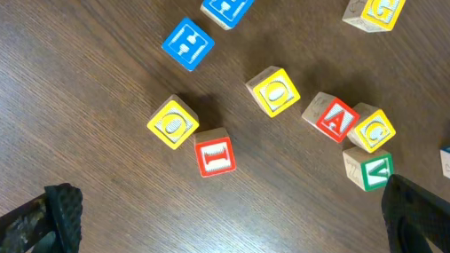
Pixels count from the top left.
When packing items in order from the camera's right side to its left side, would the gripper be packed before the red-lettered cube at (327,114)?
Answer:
No.
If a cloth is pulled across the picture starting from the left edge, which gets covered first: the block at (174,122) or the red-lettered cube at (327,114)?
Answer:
The block.
